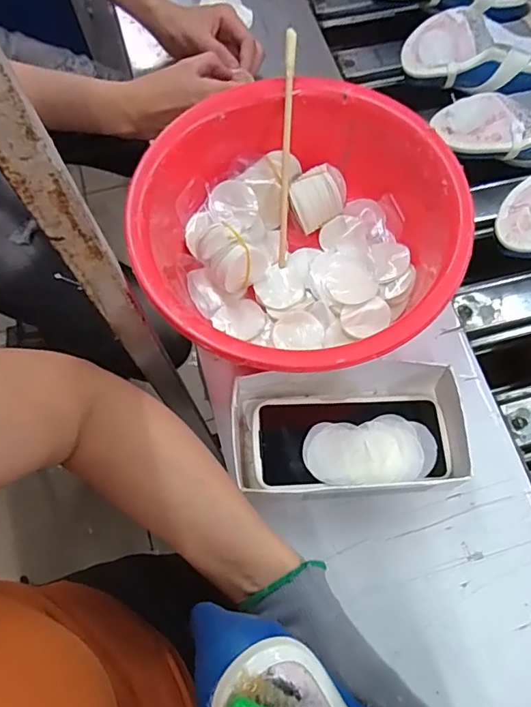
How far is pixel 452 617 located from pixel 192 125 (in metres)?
0.48

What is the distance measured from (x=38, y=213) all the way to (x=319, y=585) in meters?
0.29

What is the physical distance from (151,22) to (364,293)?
41.6 cm

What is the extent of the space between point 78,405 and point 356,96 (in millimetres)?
375

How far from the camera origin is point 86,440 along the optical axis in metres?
0.33

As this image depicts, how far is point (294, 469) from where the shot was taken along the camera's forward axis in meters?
0.42

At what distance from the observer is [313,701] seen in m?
0.22

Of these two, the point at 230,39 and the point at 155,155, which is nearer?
the point at 155,155

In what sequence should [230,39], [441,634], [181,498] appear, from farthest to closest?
[230,39] > [441,634] > [181,498]

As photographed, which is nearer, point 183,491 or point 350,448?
point 183,491

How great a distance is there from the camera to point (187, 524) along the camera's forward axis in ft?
1.06

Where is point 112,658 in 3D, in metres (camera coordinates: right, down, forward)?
(-0.104, 0.211, 0.345)

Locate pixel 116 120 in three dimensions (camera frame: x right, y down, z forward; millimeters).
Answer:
(-147, -231, 563)

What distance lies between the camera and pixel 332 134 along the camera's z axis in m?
0.52

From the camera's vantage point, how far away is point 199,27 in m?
0.62

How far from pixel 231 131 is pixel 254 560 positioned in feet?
1.30

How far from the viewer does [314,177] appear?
1.693 feet

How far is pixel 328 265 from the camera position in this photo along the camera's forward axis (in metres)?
0.52

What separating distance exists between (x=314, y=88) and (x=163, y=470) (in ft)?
1.24

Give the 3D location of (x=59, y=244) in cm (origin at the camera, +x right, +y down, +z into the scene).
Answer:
(-13.5, -7.0, 36.5)

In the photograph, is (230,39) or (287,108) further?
(230,39)

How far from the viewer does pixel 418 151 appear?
1.562 ft

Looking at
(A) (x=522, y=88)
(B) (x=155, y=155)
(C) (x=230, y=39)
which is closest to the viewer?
(B) (x=155, y=155)
